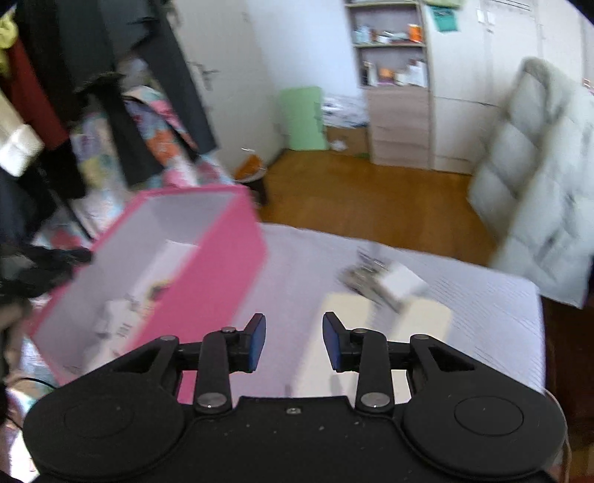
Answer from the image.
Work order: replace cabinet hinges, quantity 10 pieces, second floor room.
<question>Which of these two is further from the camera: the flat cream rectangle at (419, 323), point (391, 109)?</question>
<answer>Point (391, 109).</answer>
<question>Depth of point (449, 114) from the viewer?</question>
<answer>Approximately 1.4 metres.</answer>
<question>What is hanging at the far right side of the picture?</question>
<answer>A pale puffy jacket</answer>
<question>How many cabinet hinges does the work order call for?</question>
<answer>The work order calls for 10 pieces.</answer>
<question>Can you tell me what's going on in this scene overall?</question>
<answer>A black gripper with blue-lined fingers reaches over a table covered with a pale cloth in what looks like a lived-in room. Several items sit on the table, and clothes hang nearby. Behind it are a wooden floor, a door, shelves and white cabinets.</answer>
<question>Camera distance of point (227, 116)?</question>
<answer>Approximately 1.7 metres.</answer>
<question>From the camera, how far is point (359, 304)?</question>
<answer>Approximately 0.3 metres.</answer>
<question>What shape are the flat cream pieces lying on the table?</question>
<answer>They are long rectangles with rounded corners.</answer>
